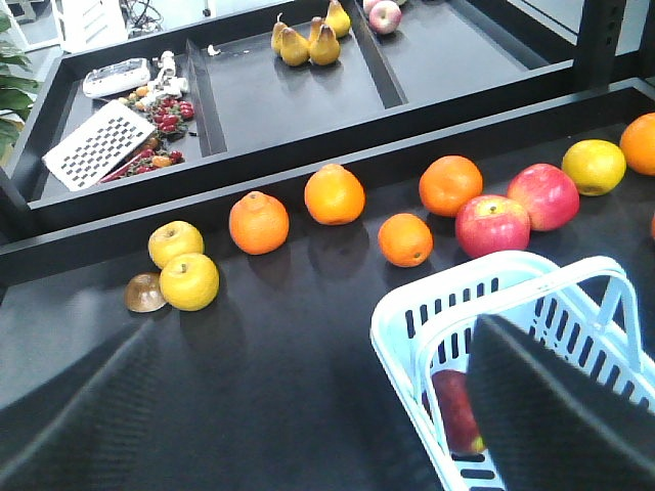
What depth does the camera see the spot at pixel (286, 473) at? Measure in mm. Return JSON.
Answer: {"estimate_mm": 537}
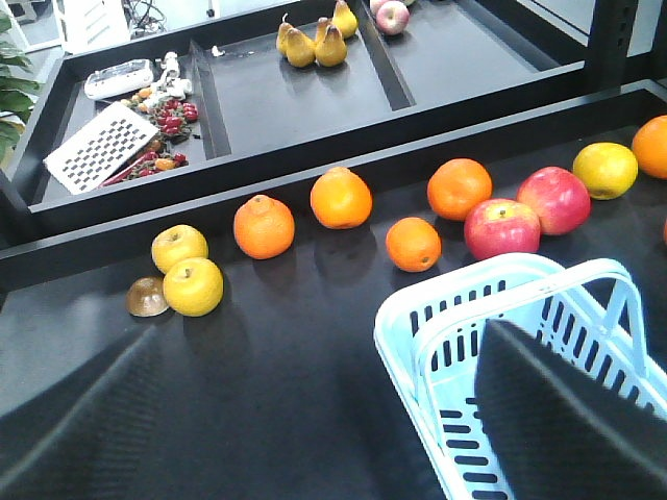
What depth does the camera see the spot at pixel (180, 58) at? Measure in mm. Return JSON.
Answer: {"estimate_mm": 1379}
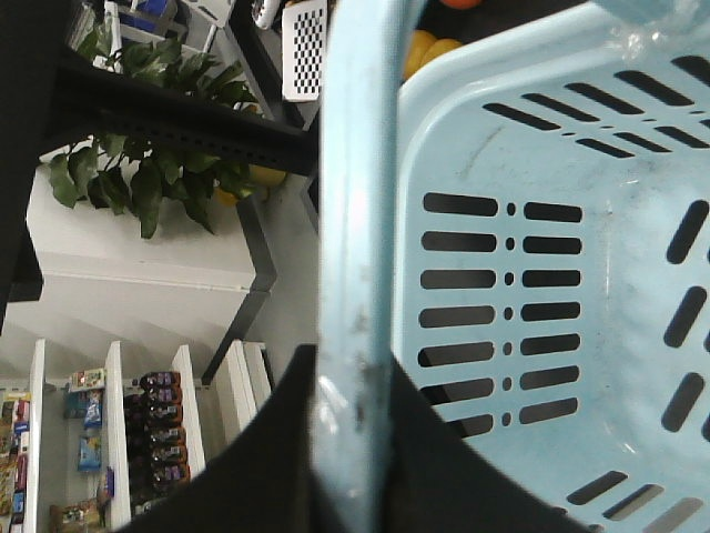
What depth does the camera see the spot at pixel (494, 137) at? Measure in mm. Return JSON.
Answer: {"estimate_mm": 248}
